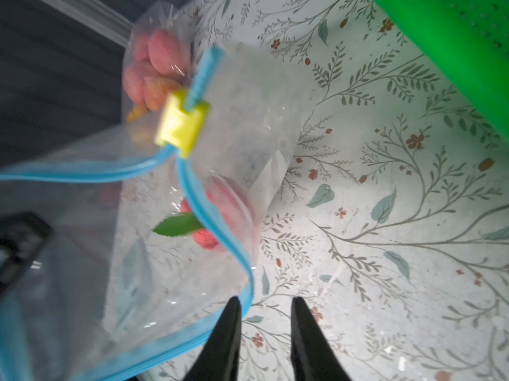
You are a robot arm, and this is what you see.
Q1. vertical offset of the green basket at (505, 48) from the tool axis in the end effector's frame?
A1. Up 10.3 cm.

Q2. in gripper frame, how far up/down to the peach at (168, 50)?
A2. Up 11.9 cm.

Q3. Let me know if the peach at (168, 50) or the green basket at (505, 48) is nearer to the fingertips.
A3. The green basket.

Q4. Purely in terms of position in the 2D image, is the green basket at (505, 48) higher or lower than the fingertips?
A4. Higher.

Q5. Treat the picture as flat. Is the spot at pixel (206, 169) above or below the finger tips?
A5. Above.

